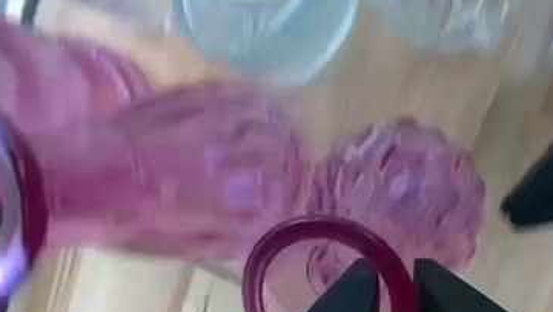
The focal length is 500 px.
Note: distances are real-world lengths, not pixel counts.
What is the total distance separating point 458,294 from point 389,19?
14.7 centimetres

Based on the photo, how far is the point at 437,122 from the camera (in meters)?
0.200

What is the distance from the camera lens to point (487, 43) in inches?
7.62

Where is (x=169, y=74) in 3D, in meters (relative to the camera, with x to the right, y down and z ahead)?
(-0.045, -0.035, 0.227)

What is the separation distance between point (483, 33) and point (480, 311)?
0.151m

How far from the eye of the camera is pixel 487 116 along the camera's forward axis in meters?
0.236

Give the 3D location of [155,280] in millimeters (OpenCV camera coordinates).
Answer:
(-64, 67, 276)

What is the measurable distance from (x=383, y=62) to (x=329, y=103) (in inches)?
1.11

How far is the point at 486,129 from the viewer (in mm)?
236

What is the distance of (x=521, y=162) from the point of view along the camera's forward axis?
0.232m

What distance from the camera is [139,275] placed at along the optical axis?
278 mm

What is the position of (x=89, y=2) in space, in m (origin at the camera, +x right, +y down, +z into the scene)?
(-0.079, -0.066, 0.235)

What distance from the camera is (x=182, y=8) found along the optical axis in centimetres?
22.2

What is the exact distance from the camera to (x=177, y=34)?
22.4cm

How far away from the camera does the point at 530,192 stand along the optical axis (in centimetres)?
12.9

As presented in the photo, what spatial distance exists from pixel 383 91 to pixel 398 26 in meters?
0.027
